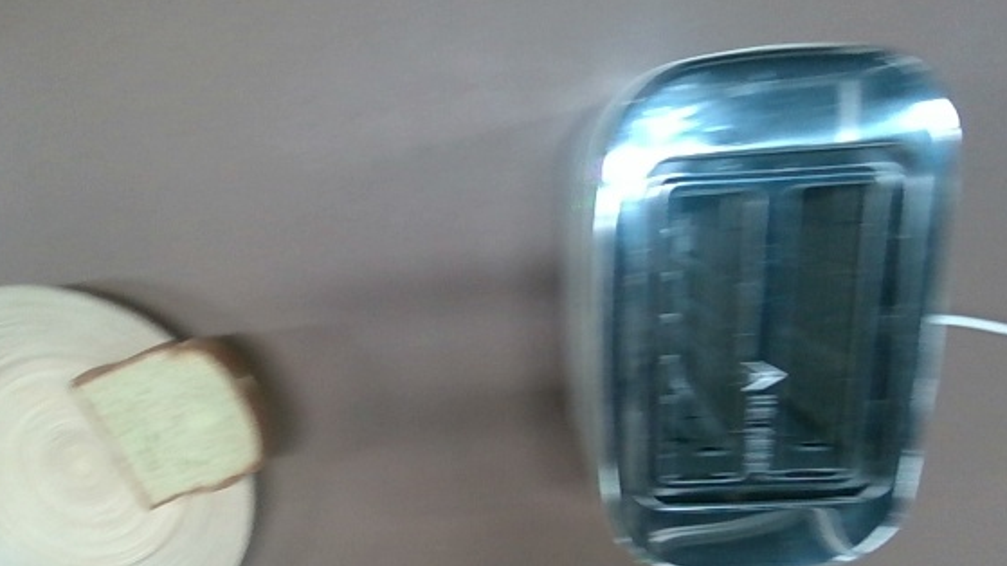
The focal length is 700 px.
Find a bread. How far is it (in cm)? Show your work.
Location: (175, 408)
Edges: (151, 350), (200, 491)
Span in pixels = sqrt((200 - 151)**2 + (491 - 350)**2) = 149 px
Actual span ~ 11.1 cm
Depth = focal length * actual span / span in pixels = 700 * 11.1 / 149 = 52.1 cm
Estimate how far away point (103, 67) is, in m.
0.49
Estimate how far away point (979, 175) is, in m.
0.47
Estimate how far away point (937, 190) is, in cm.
30.0
